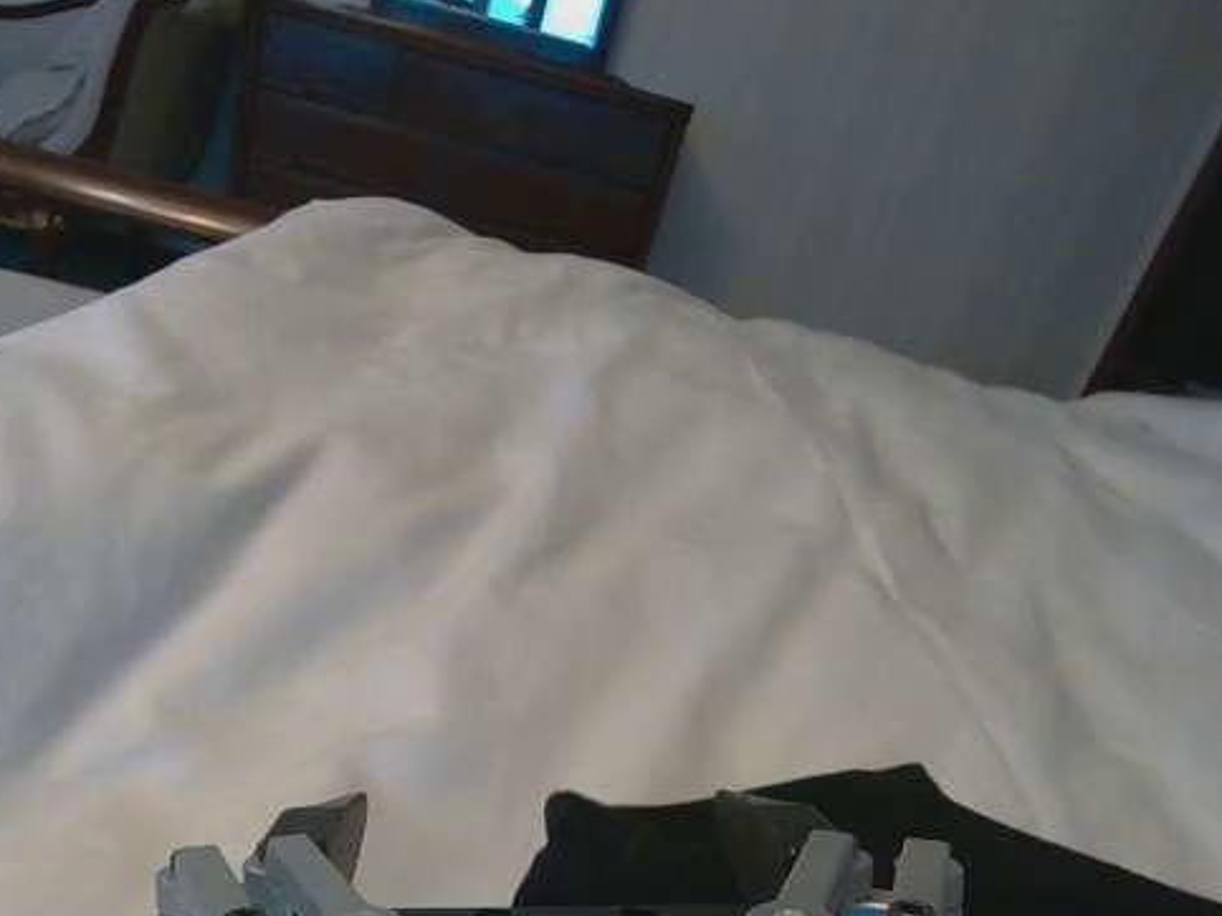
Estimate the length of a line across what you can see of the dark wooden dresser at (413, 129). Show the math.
Physical size ≈ 112.6 cm
Edges: (241, 92), (669, 185)
Apparent size = sqrt((669 - 241)^2 + (185 - 92)^2) = 438 px
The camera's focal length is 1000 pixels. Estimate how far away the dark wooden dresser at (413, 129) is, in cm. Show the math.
Distance = focal length * physical size / apparent size = 1000 * 112.6 / 438 = 257.1 cm
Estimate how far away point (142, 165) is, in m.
2.582
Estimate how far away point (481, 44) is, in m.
2.483
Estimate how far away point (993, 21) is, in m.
2.827
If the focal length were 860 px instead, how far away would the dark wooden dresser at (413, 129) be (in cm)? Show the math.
Distance = focal length * physical size / apparent size = 860 * 112.6 / 438 = 221.1 cm
